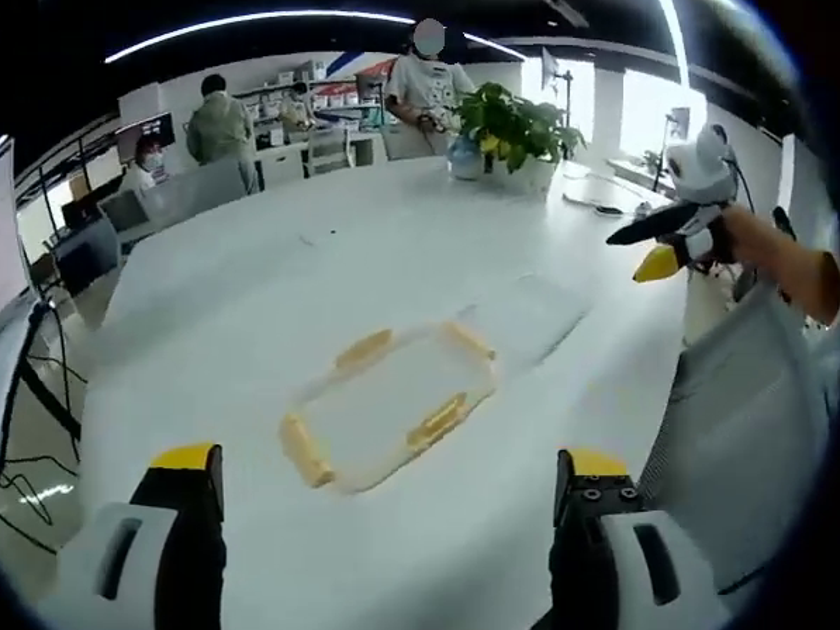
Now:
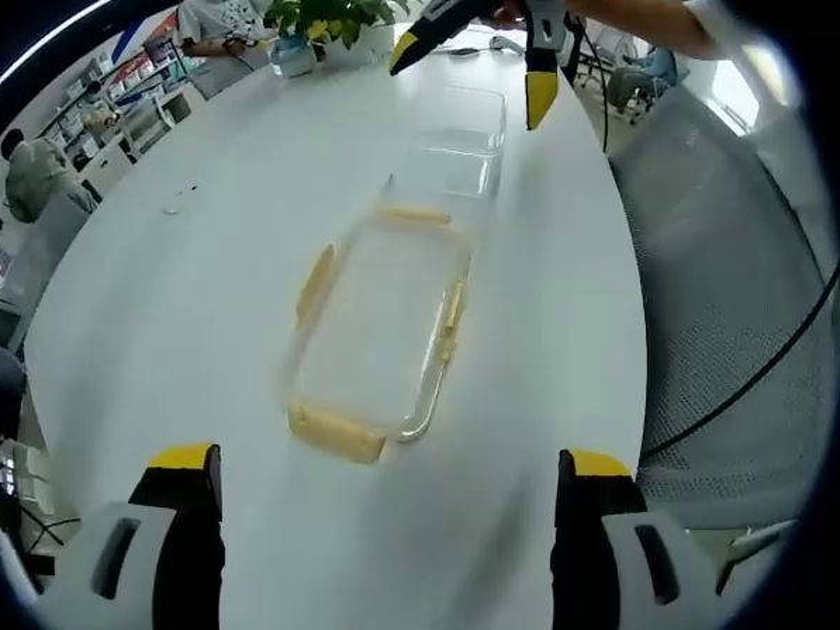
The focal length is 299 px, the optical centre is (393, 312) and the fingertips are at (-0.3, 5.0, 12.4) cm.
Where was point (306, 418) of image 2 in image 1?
[293, 429]
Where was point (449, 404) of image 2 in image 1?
[400, 480]
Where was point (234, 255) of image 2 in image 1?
[327, 299]
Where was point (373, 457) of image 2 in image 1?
[317, 482]
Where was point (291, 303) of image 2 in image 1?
[336, 352]
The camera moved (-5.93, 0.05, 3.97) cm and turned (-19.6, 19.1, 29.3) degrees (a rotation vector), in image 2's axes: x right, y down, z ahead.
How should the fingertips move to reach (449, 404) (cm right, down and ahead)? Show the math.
In image 1: (400, 480)
Lens distortion: too large to triangulate
Depth ≈ 18.4 cm
Right of the camera ≈ 3.6 cm
Down from the camera ≈ 5.9 cm
Offset = (right, down, depth) - fingertips = (3.6, 5.9, 18.4) - (-0.3, 5.0, 12.4) = (3.9, 0.9, 6.0) cm
Between the fingers? no
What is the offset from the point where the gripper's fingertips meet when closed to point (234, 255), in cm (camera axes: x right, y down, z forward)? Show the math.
In image 1: (327, 299)
Lens distortion: too large to triangulate
Depth ≈ 27.5 cm
Right of the camera ≈ -16.6 cm
Down from the camera ≈ -6.0 cm
Offset = (right, down, depth) - fingertips = (-16.6, -6.0, 27.5) - (-0.3, 5.0, 12.4) = (-16.3, -11.0, 15.1) cm
Between the fingers? no
